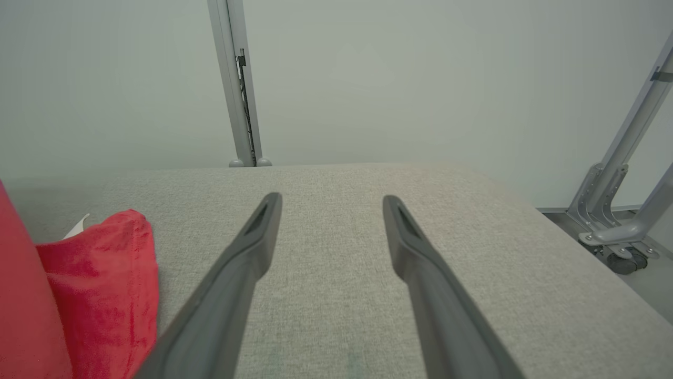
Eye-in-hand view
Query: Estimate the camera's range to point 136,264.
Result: I'd say 197 mm.
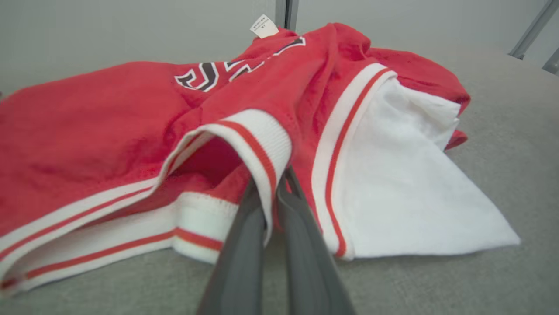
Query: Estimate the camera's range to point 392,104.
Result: I'd say 155 mm.
